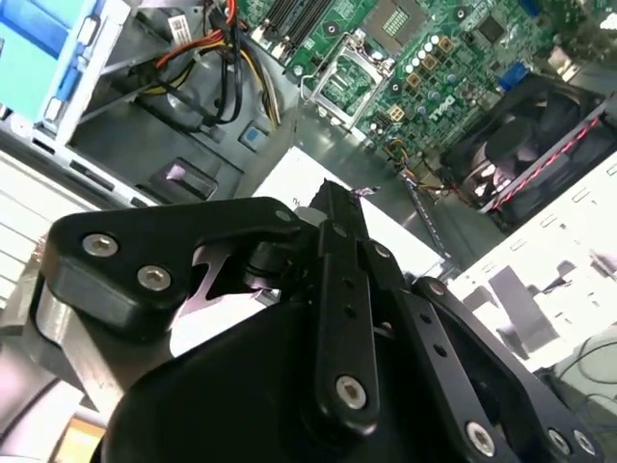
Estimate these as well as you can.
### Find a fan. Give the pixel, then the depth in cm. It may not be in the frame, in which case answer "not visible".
column 540, row 135, 24.8 centimeters

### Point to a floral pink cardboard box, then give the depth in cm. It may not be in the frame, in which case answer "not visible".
not visible

